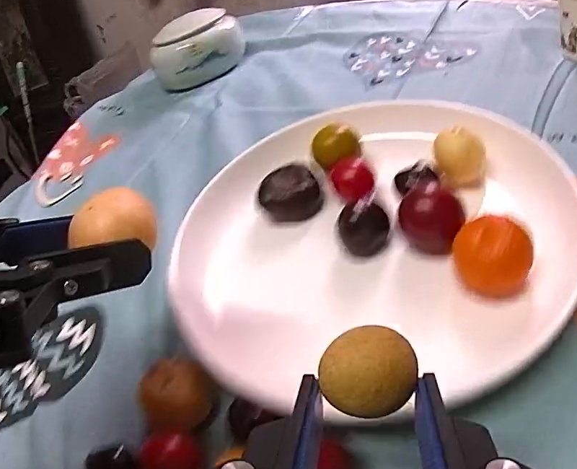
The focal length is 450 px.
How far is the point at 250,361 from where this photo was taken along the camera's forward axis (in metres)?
0.234

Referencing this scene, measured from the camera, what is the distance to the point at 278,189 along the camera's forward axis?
0.305 metres

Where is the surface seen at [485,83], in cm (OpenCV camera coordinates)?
(19.2, -15.8, 39.9)

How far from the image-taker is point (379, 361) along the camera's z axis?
0.347 feet

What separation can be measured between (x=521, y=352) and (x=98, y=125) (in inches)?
23.77

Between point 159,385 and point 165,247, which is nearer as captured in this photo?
point 159,385

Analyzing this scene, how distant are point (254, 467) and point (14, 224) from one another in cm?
16.5

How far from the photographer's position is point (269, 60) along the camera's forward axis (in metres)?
0.579

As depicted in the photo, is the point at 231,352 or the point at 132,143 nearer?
the point at 231,352

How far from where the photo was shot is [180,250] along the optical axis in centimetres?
28.3

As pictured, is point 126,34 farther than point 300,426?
Yes

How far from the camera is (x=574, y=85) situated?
0.357 metres

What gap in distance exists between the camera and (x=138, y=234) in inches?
6.86

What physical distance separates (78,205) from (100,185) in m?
0.033

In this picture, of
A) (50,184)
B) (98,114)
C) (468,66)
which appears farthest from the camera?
(98,114)

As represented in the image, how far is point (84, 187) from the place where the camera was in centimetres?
47.0

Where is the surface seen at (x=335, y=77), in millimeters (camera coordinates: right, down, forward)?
(48, -182, 490)

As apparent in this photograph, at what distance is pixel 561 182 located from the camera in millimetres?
234

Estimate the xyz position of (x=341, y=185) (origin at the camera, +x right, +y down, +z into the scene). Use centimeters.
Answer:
(3.5, -3.3, 29.5)

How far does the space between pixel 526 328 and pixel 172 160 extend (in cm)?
36.9

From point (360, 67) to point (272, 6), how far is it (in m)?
0.895

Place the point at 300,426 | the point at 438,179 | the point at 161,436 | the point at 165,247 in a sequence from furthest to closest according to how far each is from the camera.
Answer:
the point at 165,247, the point at 438,179, the point at 161,436, the point at 300,426

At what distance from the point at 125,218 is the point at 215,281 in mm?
118
